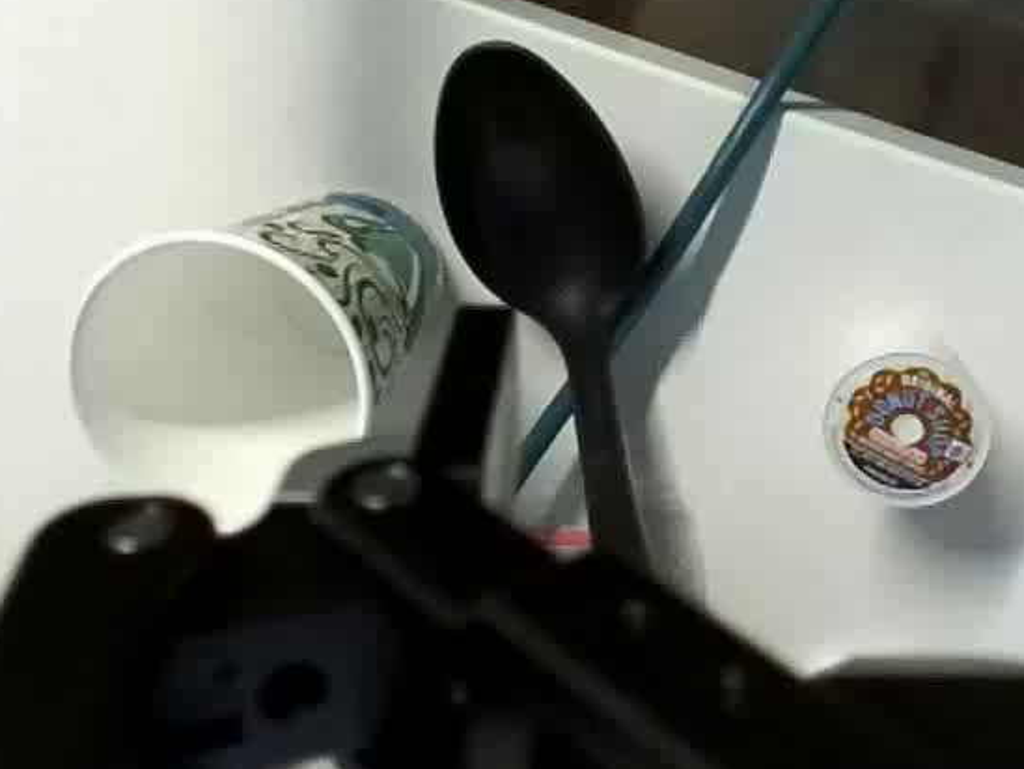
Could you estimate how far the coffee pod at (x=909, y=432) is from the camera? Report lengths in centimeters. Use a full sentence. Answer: From where the picture was taken, the coffee pod at (x=909, y=432) is about 41.7 centimeters away.
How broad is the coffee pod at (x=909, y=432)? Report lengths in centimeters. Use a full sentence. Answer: The real width of the coffee pod at (x=909, y=432) is roughly 4.5 centimeters.
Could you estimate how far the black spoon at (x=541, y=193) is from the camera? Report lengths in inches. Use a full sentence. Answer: Seen from the camera, the black spoon at (x=541, y=193) lies at a depth of 16.4 inches.
